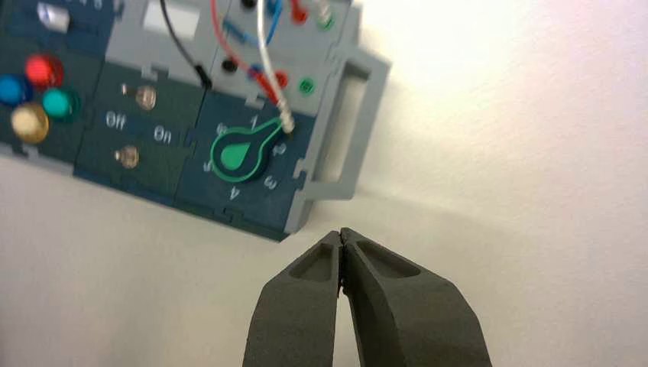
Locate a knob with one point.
column 243, row 152
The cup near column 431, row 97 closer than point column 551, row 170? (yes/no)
I can't tell, because I don't see any cup.
